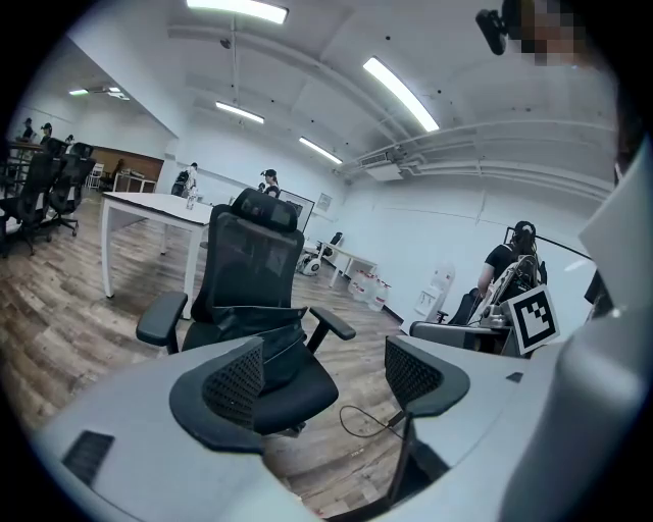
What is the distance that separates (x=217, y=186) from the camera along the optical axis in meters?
3.784

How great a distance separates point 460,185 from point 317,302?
10.906 ft

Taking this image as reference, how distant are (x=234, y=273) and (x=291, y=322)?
38.6 centimetres

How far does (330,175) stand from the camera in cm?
511.3

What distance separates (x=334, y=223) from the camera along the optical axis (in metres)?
5.715

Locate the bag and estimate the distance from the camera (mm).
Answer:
[267, 329], 442 mm

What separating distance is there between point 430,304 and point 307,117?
15.654 ft

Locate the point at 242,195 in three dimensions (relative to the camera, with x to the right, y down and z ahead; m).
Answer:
(-0.426, -0.328, 0.681)

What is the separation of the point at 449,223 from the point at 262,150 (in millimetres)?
5249

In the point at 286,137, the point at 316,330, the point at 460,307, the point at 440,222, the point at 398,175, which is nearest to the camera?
the point at 316,330

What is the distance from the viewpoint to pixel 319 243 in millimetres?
4894

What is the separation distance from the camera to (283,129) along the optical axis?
3.603 metres

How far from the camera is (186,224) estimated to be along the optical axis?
0.708 metres

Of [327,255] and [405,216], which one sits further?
[327,255]

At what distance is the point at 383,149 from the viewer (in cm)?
268.8

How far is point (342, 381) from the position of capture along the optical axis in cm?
99.9

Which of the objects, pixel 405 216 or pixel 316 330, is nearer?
pixel 316 330

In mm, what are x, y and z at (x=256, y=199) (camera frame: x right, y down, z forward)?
(-377, -327, 747)
